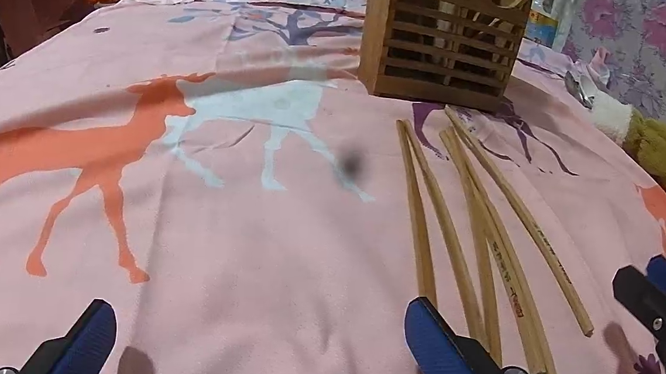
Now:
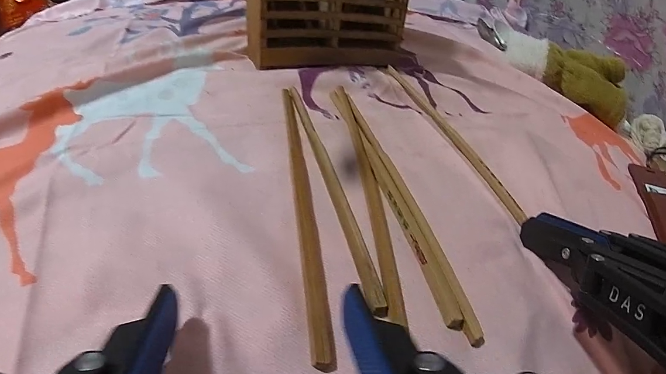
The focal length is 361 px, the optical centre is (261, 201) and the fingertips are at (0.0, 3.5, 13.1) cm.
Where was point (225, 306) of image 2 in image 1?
[349, 335]
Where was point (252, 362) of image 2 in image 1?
out of view
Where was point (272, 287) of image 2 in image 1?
[390, 320]
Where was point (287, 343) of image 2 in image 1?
out of view
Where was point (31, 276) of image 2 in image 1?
[143, 273]
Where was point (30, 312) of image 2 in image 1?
[141, 313]
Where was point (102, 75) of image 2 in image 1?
[216, 71]
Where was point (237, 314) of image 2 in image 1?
[360, 343]
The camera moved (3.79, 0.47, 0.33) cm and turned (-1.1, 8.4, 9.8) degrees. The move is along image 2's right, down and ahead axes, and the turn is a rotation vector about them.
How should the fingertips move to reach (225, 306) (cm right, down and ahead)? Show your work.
Same point in image 1: (349, 335)
Lens distortion: too large to triangulate
Depth by eye ≈ 13.6 cm
Right of the camera ≈ -1.4 cm
Down from the camera ≈ 4.1 cm
Offset = (right, down, depth) − fingertips = (-1.4, 4.1, 13.6) − (0.0, 3.5, 13.1) = (-1.4, 0.6, 0.5) cm
Between the fingers? yes
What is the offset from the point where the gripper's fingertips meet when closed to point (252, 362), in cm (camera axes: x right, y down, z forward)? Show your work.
Same point in image 1: out of view, so can't triangulate
Depth by eye ≈ 11.9 cm
Right of the camera ≈ -0.3 cm
Down from the camera ≈ 5.7 cm
Offset = (right, down, depth) − fingertips = (-0.3, 5.7, 11.9) − (0.0, 3.5, 13.1) = (-0.3, 2.2, -1.2) cm
Between the fingers? no
